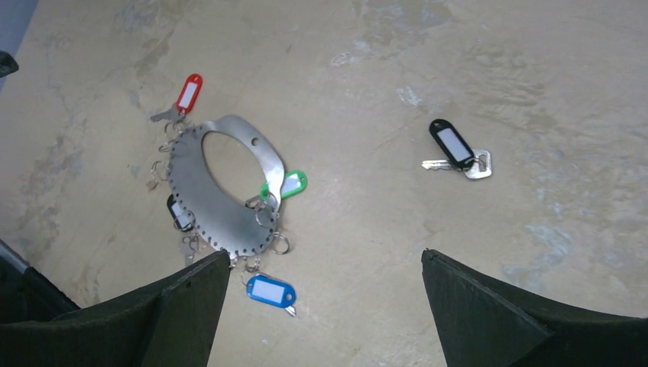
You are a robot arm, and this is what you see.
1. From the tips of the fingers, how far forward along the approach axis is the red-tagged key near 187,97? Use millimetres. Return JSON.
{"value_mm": 253}
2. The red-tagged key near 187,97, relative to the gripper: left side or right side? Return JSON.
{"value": "left"}
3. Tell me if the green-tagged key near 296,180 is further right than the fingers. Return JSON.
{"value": false}
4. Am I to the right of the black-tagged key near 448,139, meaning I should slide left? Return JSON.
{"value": false}
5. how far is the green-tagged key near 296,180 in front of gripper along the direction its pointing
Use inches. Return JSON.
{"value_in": 5.5}
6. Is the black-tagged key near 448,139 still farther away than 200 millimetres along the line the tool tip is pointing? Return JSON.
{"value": false}
